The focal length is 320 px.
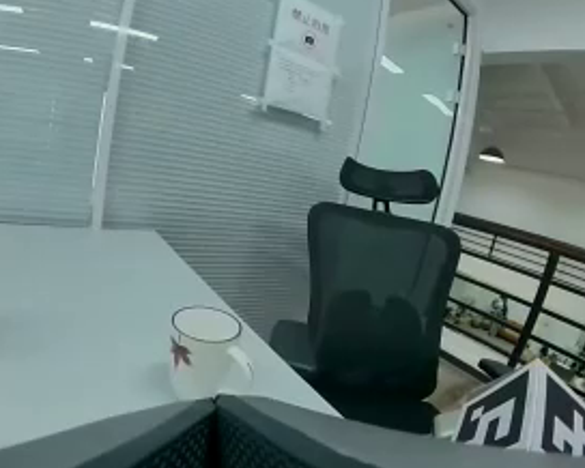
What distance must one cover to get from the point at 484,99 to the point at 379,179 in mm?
4928

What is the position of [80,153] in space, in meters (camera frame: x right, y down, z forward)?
(-0.636, -0.252, 0.836)

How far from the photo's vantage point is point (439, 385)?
190.1 cm

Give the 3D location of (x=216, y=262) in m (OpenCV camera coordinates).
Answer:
(-0.294, 0.115, 1.234)

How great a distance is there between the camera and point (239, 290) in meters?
1.341

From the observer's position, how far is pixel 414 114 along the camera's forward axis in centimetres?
186.1

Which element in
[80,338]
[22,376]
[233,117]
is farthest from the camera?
[233,117]

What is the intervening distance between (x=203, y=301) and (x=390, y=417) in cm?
66.7

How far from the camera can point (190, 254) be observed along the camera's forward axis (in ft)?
3.802

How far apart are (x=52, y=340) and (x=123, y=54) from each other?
2.873ft

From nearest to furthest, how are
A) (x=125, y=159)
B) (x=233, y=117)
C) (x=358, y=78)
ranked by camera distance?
(x=125, y=159) → (x=233, y=117) → (x=358, y=78)

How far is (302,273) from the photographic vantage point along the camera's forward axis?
1545mm

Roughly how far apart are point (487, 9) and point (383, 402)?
274.2cm

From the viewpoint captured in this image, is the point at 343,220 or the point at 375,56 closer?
the point at 343,220

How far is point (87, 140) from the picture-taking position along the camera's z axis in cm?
83.6

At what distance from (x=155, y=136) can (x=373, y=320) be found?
0.918 m

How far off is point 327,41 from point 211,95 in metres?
0.593

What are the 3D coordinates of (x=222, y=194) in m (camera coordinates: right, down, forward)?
(-0.257, -0.150, 1.180)

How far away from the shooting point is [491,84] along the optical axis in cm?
454.7

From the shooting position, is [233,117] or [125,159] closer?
[125,159]

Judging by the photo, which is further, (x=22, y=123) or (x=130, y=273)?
(x=22, y=123)

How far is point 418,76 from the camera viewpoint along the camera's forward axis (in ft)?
5.975

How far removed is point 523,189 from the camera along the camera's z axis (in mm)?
4541
